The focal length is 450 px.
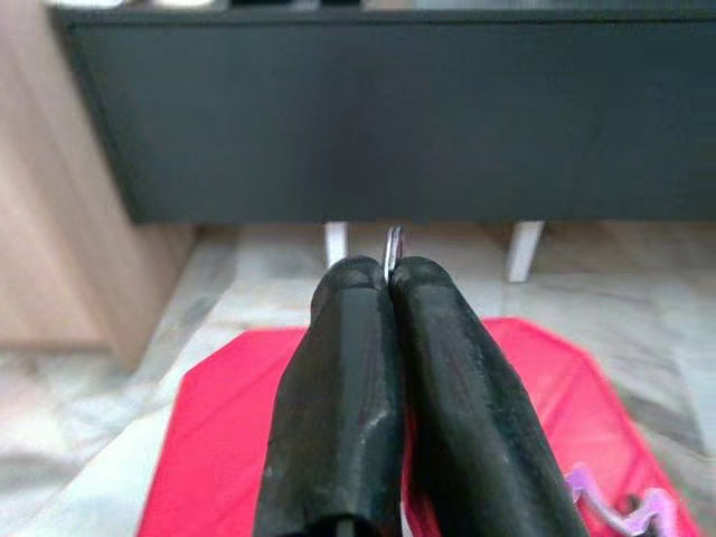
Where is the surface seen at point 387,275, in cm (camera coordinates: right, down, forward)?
(0.6, 0.2, 9.1)

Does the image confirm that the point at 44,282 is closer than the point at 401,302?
No

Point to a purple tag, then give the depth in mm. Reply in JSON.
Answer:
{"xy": [581, 481], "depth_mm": 211}

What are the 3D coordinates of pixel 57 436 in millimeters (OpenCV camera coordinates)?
(-485, 272, 727)

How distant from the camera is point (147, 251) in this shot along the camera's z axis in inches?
34.02

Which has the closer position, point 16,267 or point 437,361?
point 437,361

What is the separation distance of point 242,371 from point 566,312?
81.3 cm

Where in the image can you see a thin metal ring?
[394,244]

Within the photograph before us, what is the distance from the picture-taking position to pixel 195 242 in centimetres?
109.4

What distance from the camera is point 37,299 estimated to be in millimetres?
696

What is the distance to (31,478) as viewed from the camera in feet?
2.22

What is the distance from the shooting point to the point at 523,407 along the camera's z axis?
0.06 metres

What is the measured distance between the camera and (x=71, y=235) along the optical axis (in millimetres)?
647

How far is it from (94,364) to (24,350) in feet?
0.37

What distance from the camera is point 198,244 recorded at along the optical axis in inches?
43.74

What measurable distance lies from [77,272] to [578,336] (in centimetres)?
87.6

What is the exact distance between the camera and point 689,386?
0.79 metres

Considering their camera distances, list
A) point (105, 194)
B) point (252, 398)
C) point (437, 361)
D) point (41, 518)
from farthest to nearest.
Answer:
point (105, 194) → point (41, 518) → point (252, 398) → point (437, 361)

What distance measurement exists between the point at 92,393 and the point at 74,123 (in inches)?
17.83
